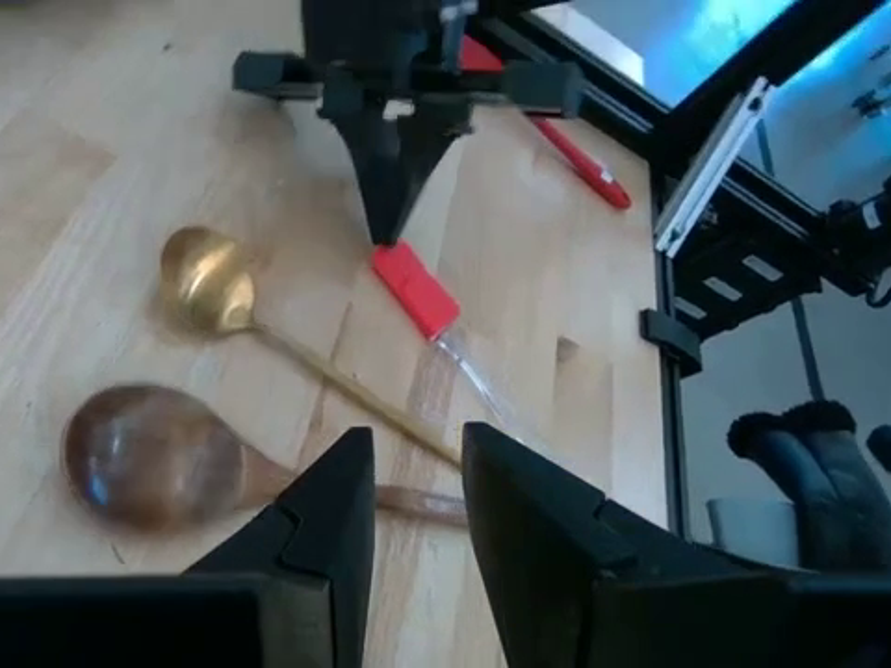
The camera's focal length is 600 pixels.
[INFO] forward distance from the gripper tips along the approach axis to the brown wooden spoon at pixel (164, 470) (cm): 9.9
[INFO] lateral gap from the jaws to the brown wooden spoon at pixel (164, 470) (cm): 8.3 left
